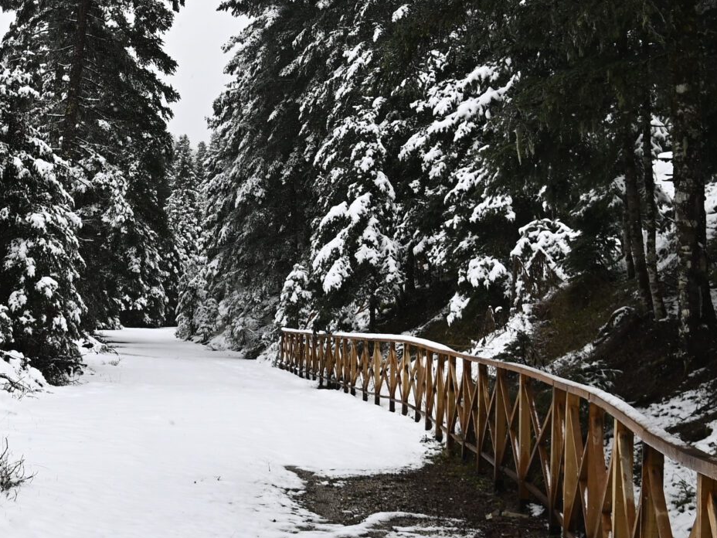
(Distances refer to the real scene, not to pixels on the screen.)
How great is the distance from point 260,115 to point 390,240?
768 cm

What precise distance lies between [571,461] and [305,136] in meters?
18.5

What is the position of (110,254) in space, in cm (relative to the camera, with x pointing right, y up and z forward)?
(-671, 36, 2374)

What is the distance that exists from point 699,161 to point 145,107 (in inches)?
582

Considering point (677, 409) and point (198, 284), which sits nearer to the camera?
point (677, 409)

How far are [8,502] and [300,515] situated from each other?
9.15 ft

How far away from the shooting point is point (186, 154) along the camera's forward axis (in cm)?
5890

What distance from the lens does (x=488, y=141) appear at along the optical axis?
13883 millimetres

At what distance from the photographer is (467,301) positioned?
18.2 meters

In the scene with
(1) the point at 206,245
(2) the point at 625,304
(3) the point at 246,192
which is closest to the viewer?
(2) the point at 625,304

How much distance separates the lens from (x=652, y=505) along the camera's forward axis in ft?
17.3

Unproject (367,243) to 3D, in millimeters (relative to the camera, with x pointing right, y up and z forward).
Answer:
(51, 644, 21755)

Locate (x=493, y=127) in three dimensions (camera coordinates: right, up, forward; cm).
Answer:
(161, 186, 1220)

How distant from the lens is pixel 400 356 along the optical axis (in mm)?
16058

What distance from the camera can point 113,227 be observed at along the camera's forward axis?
71.8ft

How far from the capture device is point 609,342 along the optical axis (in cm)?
1412

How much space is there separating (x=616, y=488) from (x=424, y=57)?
20.9 ft

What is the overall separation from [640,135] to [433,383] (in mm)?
4365

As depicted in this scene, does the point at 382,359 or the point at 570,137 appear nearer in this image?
the point at 570,137

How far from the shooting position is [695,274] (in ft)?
36.9

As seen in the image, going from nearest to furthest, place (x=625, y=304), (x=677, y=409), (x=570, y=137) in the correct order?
(x=677, y=409), (x=570, y=137), (x=625, y=304)

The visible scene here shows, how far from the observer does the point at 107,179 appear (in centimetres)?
2136

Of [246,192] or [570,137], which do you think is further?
[246,192]
